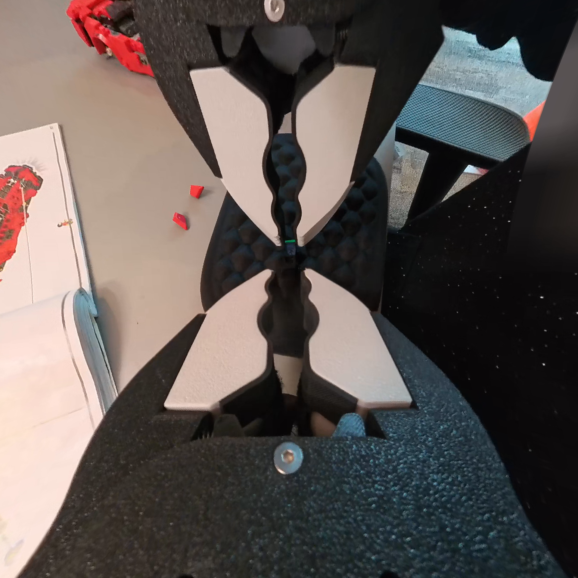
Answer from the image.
From where this photo was taken, how far away is the open instruction booklet at (34, 237) (centimeters)? Answer in a sentence. It's roughly 18.4 centimeters from the lens.
What's the camera depth reading for the red lego model at (115, 53) (centimeters)? Answer in a sentence. It's roughly 23.6 centimeters from the lens.
Length of the straight line joining the open instruction booklet at (34, 237) and the red lego model at (115, 53) (centimeters)? Tell me briefly. About 19.9 centimeters, straight-line.
Which sits further from the lens, the point at (489, 452) or the point at (140, 97)? Tell me briefly. Looks like the point at (140, 97).
Estimate depth: the grey table at (131, 175). Use centimeters. Answer in a sentence. It's roughly 20.8 centimeters from the lens.
From where this photo was taken, how far away is the point at (388, 257) (centimeters)? Answer in a sentence. The camera is 24.9 centimeters from the point at (388, 257).
